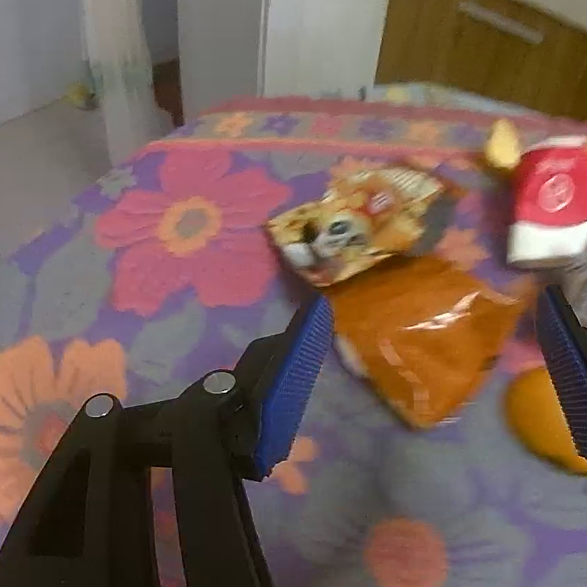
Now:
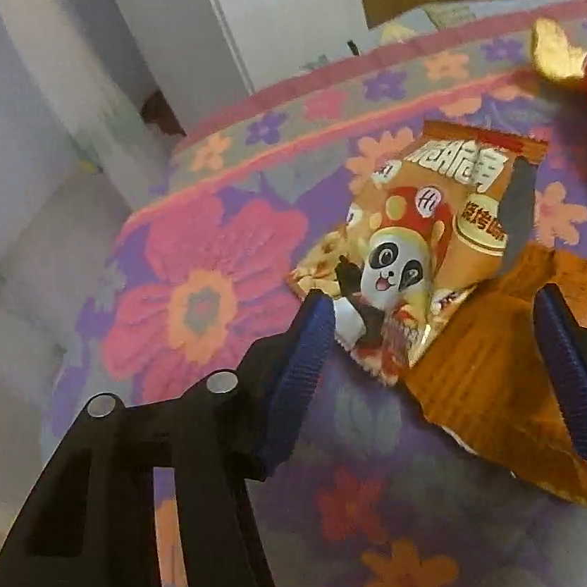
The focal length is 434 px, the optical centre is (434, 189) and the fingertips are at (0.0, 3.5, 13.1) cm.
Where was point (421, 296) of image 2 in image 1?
[356, 251]
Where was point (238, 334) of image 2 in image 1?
[215, 246]
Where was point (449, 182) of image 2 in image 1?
[398, 193]
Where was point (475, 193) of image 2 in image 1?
[413, 200]
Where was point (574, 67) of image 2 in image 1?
[513, 160]
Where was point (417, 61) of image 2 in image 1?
[405, 121]
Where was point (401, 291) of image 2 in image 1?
[343, 248]
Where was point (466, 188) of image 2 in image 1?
[409, 198]
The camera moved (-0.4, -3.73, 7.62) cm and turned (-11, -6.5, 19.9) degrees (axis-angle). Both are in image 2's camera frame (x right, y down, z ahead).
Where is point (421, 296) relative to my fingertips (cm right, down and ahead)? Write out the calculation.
In image 1: (356, 251)
Lens distortion: small
Corrected for the turn = (356, 251) rotated by (11, 6.5, -19.9) degrees = (417, 182)
Parallax in y = 182 - 296 = -114 px
Pixels from centre = 182 - 189 = -7 px
Depth = (focal length × move down - pixels from centre × move ahead) / parallax = (434 × (-3.73) - (-7) × 7.62) / (-114) = (-1618.82 - (-53.34)) / (-114) = -1565.48 / (-114) = 13.7 cm
Right of the camera = (x - centre x) × depth / focal length = (421 - 434) × 13.7 / 434 = -0.4 cm
Down from the camera = (y - centre y) × depth / focal length = (296 - 189) × 13.7 / 434 = 3.4 cm
From the fingertips = (right, down, depth) - fingertips = (-0.4, 3.4, 13.7) - (0.0, 3.5, 13.1) = (-0.4, -0.1, 0.6) cm
Between the fingers? maybe
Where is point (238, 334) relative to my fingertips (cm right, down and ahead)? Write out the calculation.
In image 1: (215, 246)
Lens distortion: large, but it mostly cancels out here
Corrected for the turn = (215, 246) rotated by (11, 6.5, -19.9) degrees = (293, 221)
Parallax in y = 221 - 334 = -113 px
Pixels from centre = 221 - 189 = 32 px
Depth = (focal length × move down - pixels from centre × move ahead) / parallax = (434 × (-3.73) - 32 × 7.62) / (-113) = (-1618.82 - 243.84) / (-113) = -1862.66 / (-113) = 16.5 cm
Right of the camera ≈ -8.4 cm
Down from the camera ≈ 6.2 cm
From the fingertips = (right, down, depth) - fingertips = (-8.4, 6.2, 16.5) - (0.0, 3.5, 13.1) = (-8.4, 2.7, 3.4) cm
Between the fingers? no
